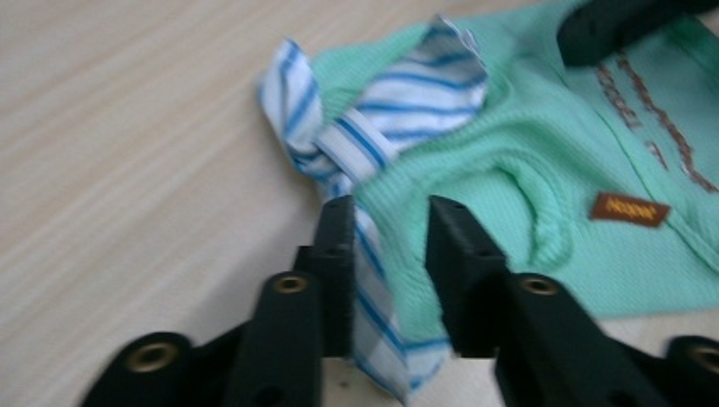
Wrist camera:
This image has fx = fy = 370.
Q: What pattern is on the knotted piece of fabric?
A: The knotted fabric has blue stripes on a white background.
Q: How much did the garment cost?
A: I can't tell the garment's price from the photo.
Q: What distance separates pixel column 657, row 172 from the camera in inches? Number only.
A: 6.6
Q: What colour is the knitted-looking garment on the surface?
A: The garment is mint green.
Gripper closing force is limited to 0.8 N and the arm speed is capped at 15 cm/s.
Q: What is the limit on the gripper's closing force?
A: 0.8 N
